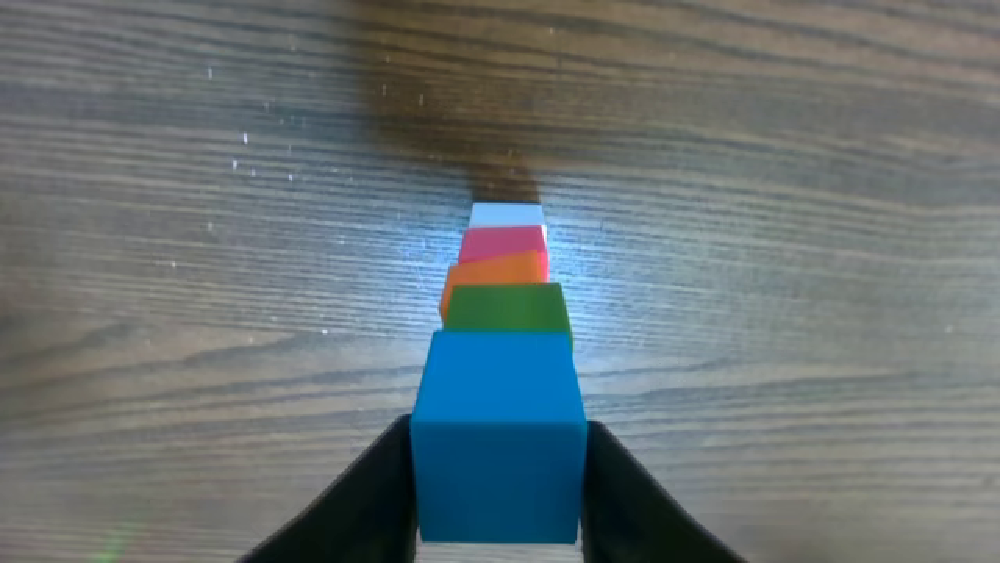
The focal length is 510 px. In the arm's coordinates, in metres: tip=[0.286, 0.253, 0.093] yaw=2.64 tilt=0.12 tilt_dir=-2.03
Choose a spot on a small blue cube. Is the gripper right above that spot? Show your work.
Small blue cube: pixel (497, 423)
Where the gripper would land: (499, 444)
Gap right in the picture ≈ 0.000 m
Gap up in the picture ≈ 0.019 m
Picture right, in the arm's axes = (cos(yaw), sin(yaw)) = (cos(2.64), sin(2.64)) = (-0.877, 0.481)
Picture up, in the arm's axes = (-sin(yaw), cos(yaw)) = (-0.481, -0.877)
Move = gap right · picture right + gap up · picture up = 0.000 · (-0.877, 0.481) + 0.019 · (-0.481, -0.877) = (-0.009, -0.017) m
Goal = tip + move = (0.286, 0.253) + (-0.009, -0.017) = (0.277, 0.236) m
Distance to move = √((-0.009)² + (-0.017)²) = 0.019 m
Lined up (within 0.02 m)? 0.019 < 0.02, so yes
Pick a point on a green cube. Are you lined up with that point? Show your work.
Green cube: pixel (519, 305)
Where the gripper would land: (499, 444)
Gap right in the picture ≈ 0.004 m
Gap up in the picture ≈ 0.024 m
Picture right, in the arm's axes = (cos(yaw), sin(yaw)) = (cos(2.64), sin(2.64)) = (-0.877, 0.481)
Picture up, in the arm's axes = (-sin(yaw), cos(yaw)) = (-0.481, -0.877)
Move = gap right · picture right + gap up · picture up = 0.004 · (-0.877, 0.481) + 0.024 · (-0.481, -0.877) = (-0.015, -0.019) m
Goal = tip + move = (0.286, 0.253) + (-0.015, -0.019) = (0.271, 0.234) m
Distance to move = √((-0.015)² + (-0.019)²) = 0.024 m
Lined up (within 0.02 m)? 0.024 ≥ 0.02, so no
